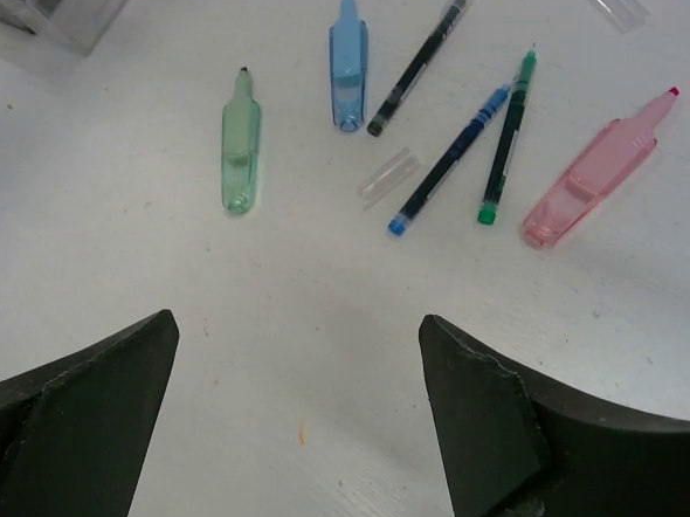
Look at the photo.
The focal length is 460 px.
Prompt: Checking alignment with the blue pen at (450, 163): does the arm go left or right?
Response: right

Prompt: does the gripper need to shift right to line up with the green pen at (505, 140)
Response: yes

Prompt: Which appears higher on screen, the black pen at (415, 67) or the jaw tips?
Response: the black pen at (415, 67)

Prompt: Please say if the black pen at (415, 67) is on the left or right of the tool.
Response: right

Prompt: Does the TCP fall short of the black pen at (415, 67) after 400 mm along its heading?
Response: no

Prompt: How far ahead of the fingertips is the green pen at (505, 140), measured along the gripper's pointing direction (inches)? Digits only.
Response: 5.9

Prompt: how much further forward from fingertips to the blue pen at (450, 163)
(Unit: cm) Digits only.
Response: 14.5

